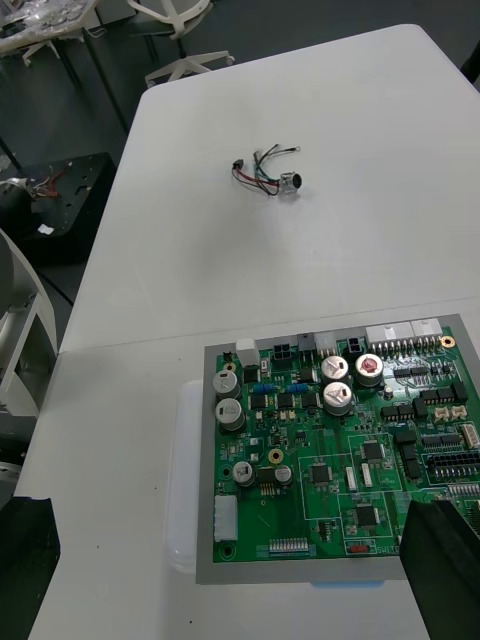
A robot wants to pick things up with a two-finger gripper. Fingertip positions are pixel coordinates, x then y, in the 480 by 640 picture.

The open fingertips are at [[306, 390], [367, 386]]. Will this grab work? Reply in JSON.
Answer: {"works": false, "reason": "blocked"}

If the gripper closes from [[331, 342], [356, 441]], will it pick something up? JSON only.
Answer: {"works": true}

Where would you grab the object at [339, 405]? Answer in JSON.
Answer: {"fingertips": [[304, 350], [374, 433]]}

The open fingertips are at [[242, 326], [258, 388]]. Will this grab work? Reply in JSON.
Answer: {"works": true}

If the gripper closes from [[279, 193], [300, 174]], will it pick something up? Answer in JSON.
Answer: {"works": true}

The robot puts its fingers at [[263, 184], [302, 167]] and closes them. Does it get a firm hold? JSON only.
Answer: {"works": false, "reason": "misses"}

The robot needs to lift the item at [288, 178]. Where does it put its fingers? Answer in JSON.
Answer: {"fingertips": [[267, 190], [308, 174]]}

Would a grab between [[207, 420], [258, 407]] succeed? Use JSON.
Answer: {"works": true}

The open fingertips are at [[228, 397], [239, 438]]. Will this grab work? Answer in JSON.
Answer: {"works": false, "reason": "blocked"}

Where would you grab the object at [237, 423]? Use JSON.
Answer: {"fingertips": [[196, 419], [272, 415]]}

